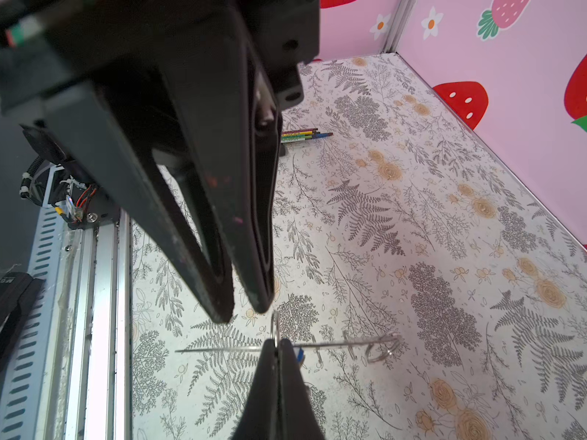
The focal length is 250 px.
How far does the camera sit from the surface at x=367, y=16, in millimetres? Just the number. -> 672
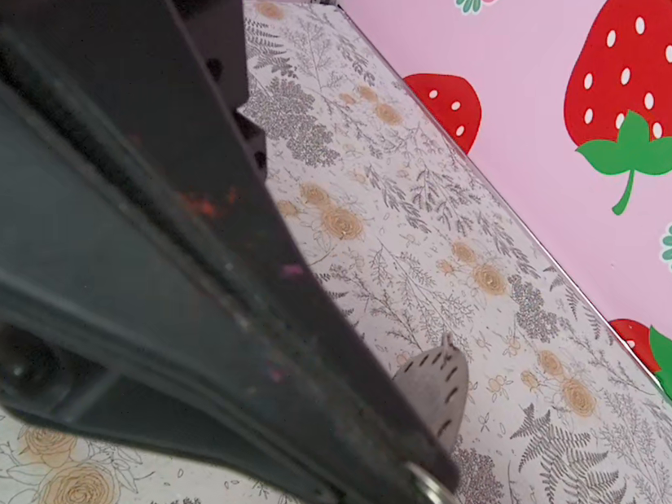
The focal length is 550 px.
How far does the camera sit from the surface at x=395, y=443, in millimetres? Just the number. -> 68
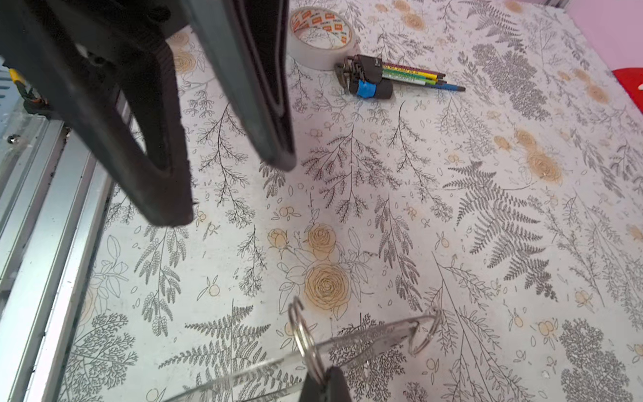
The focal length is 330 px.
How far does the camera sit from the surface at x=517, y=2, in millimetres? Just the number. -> 615
